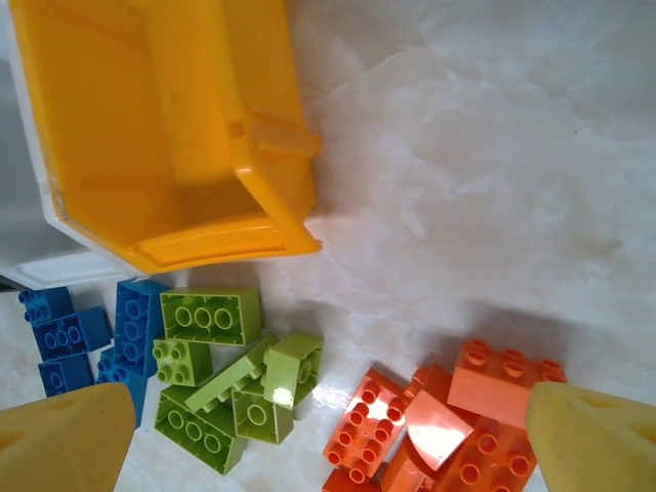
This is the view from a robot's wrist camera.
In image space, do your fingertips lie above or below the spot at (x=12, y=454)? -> The fingertips appear above the spot at (x=12, y=454) in the image.
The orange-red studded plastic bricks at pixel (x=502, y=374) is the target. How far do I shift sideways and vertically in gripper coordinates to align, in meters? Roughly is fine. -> Aligning the claw with the orange-red studded plastic bricks at pixel (x=502, y=374) in the gripper's own frame takes 0.08 meters to the right and 0.05 meters down.
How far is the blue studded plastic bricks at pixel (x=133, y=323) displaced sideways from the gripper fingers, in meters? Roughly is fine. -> 0.13 meters to the left to line up with the blue studded plastic bricks at pixel (x=133, y=323).
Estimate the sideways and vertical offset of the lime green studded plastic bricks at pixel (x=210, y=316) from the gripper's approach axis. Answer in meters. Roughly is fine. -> The in-plane displacement from the gripper axis to the lime green studded plastic bricks at pixel (x=210, y=316) amounts to 0.07 meters to the left and 0.07 meters down.
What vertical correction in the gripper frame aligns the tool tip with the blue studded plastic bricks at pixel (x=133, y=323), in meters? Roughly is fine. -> The gripper's vertical error to the blue studded plastic bricks at pixel (x=133, y=323), expressed in its own frame, is 0.09 meters down.
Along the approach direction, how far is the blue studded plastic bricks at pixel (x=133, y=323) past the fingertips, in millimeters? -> 157 millimeters.
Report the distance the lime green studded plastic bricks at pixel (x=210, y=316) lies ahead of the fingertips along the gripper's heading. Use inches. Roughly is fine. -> 5 inches or so.
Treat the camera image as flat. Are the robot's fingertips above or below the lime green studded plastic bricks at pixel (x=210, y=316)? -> In the camera image, the robot's fingertips are below the lime green studded plastic bricks at pixel (x=210, y=316).
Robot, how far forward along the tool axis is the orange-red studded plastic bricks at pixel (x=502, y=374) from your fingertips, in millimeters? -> About 66 millimeters, forward only.
